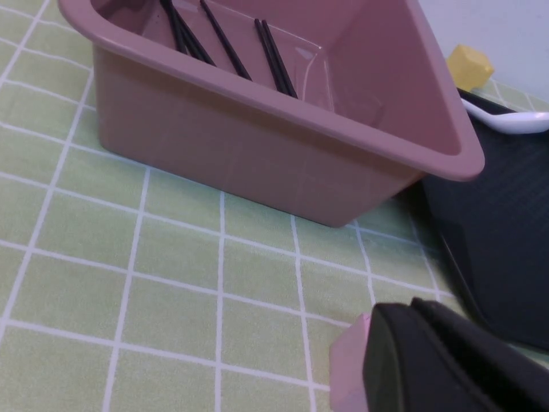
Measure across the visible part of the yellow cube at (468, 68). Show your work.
Actual size ≈ 4.6 cm
Edges: (451, 55), (485, 81)
Size in the image = √((485 − 451)² + (81 − 55)²) = 43 px
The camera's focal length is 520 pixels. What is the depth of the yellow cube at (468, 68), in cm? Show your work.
Distance from the camera = focal length × actual size ÷ size in the image = 520 × 4.6 ÷ 43 = 55.6 cm
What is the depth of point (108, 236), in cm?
26.8
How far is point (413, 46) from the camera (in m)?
0.369
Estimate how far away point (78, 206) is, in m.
0.274
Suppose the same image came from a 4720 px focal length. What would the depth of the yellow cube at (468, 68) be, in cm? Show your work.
Distance from the camera = focal length × actual size ÷ size in the image = 4720 × 4.6 ÷ 43 = 504.9 cm
